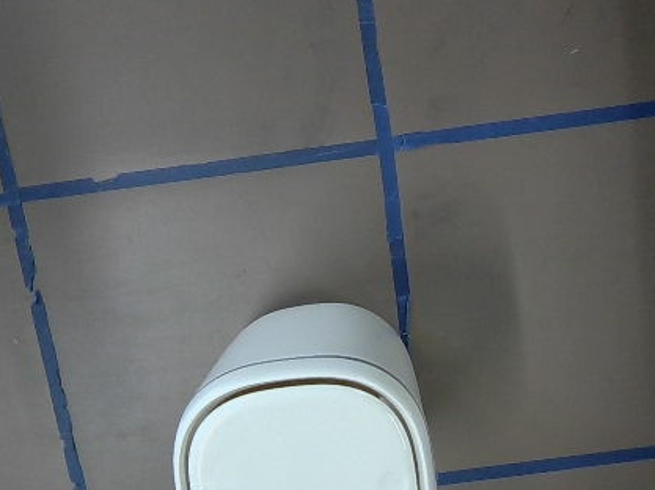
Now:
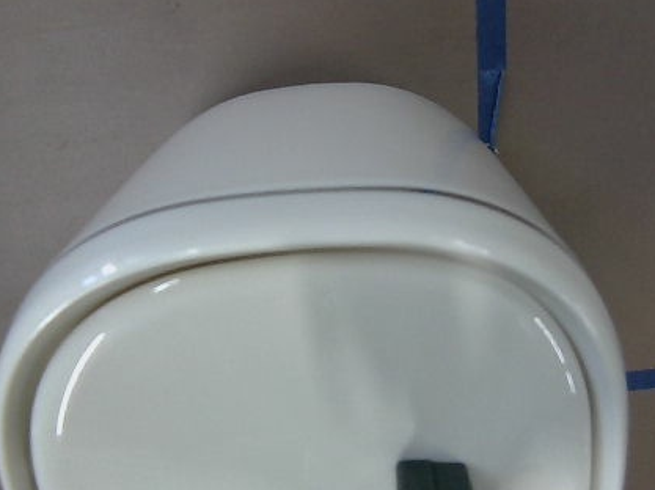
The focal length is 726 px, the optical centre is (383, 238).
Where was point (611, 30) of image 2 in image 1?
[462, 274]
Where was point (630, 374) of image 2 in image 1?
[504, 466]
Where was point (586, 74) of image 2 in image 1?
[452, 296]
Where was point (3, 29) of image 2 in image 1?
[158, 285]
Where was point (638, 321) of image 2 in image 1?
[503, 432]
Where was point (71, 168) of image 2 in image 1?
[186, 353]
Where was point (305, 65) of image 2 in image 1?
[307, 297]
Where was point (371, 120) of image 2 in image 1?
[333, 329]
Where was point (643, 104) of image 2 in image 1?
[485, 310]
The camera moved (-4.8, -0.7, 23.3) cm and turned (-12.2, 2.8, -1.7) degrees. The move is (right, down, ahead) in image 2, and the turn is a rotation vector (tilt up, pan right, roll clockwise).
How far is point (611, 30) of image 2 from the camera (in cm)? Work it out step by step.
Same point in image 1: (462, 274)
Lens distortion: small
Corrected for the turn = (462, 274) rotated by (12.2, -2.8, 1.7) degrees = (428, 120)
Shift in x = 428 - 611 = -183 px
Pixels from centre = 428 - 383 = 45 px
Depth = (focal length * move right - pixels from centre * move ahead) / shift = (726 * (-4.8) - 45 * 23.3) / (-183) = (-3484.8 - 1048.5) / (-183) = -4533.3 / (-183) = 24.8 cm
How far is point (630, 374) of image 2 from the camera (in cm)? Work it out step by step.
Same point in image 1: (504, 466)
Lens distortion: small
Corrected for the turn = (504, 466) rotated by (12.2, -2.8, 1.7) degrees = (459, 306)
Shift in x = 459 - 630 = -171 px
Pixels from centre = 459 - 383 = 76 px
Depth = (focal length * move right - pixels from centre * move ahead) / shift = (726 * (-4.8) - 76 * 23.3) / (-171) = (-3484.8 - 1770.8) / (-171) = -5255.6 / (-171) = 30.7 cm
